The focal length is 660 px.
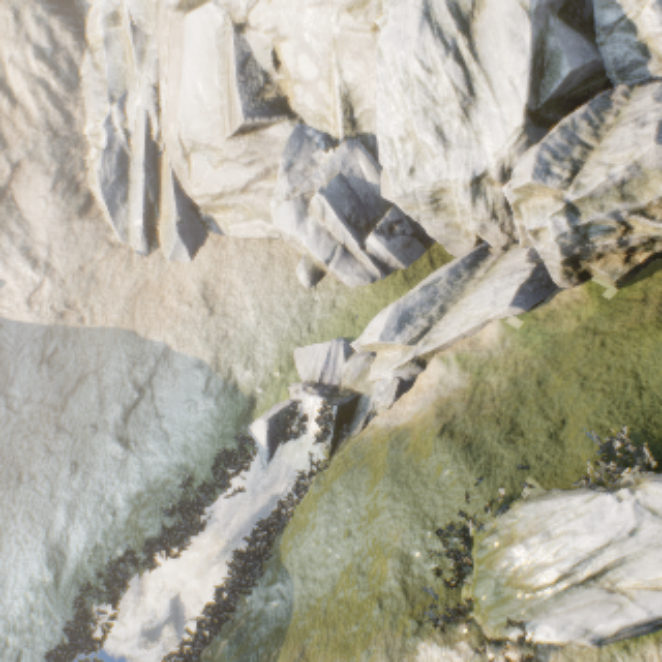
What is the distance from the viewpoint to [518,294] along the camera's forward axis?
521 inches

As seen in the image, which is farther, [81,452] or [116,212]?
[116,212]

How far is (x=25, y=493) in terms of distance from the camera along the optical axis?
22077 millimetres

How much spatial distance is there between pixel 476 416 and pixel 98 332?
1584 cm

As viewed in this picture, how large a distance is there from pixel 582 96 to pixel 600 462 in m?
7.88

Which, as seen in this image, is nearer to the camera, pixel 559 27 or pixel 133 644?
pixel 559 27

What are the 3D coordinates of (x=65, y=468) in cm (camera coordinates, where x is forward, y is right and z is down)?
(2170, -845, 435)

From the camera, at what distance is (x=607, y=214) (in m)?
11.3

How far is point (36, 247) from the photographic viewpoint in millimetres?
27134

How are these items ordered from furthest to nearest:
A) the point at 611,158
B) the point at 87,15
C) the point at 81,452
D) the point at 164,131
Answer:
the point at 87,15 → the point at 164,131 → the point at 81,452 → the point at 611,158

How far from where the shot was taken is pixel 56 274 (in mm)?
26026

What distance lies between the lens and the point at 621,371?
1083cm

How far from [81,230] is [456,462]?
19.7 metres

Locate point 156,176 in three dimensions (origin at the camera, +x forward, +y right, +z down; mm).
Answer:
(24048, -6312, -5629)

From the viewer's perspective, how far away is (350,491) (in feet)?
44.3

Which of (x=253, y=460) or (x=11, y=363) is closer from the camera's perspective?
(x=253, y=460)

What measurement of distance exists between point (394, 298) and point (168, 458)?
318 inches

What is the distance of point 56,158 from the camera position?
28180mm

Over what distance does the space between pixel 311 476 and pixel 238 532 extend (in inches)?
96.7

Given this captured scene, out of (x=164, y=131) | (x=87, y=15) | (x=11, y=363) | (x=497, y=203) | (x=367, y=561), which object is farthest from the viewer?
(x=87, y=15)

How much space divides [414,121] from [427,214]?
2160 millimetres

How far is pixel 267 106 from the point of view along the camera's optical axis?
63.6 ft

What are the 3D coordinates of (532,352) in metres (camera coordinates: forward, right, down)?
(12.48, 3.85, 0.40)
